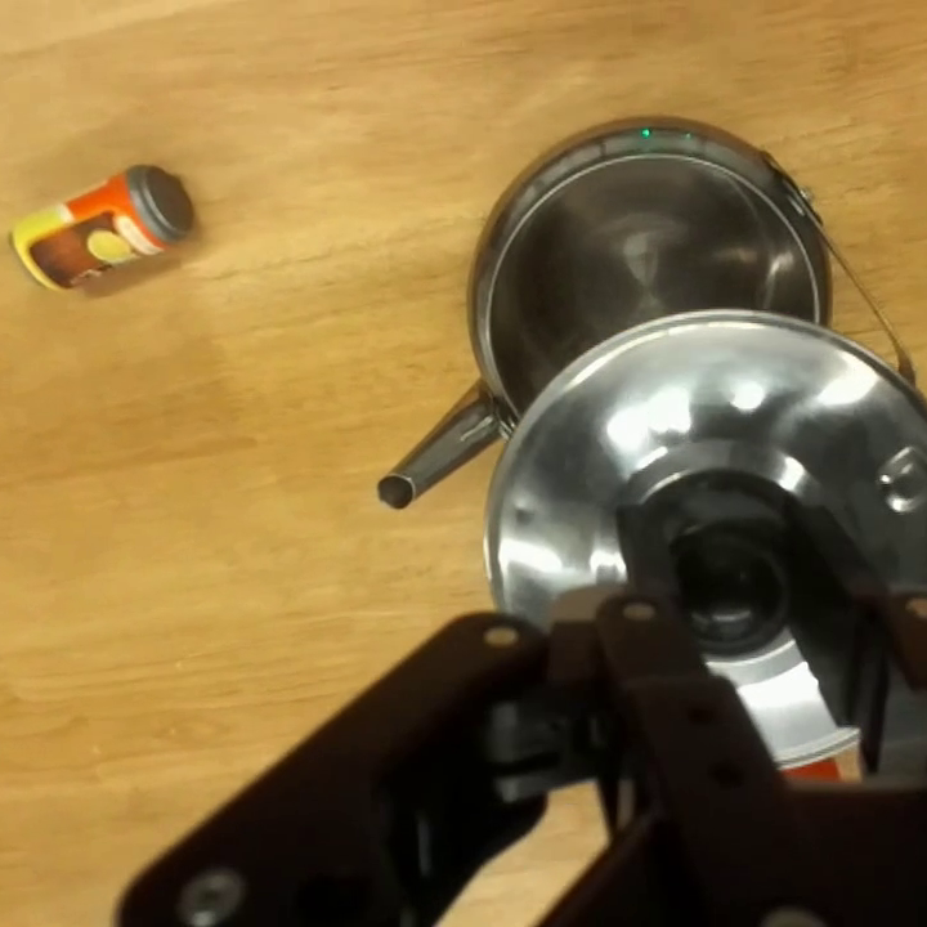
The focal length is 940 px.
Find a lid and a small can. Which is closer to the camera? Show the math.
Lid: at (734, 390), depth ≈ 17.8 cm
Small can: at (128, 216), depth ≈ 32.1 cm
Depths: 17.8 < 32.1
Closer: lid
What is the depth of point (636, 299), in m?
0.34
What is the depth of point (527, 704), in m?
0.12
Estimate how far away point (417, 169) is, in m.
0.34
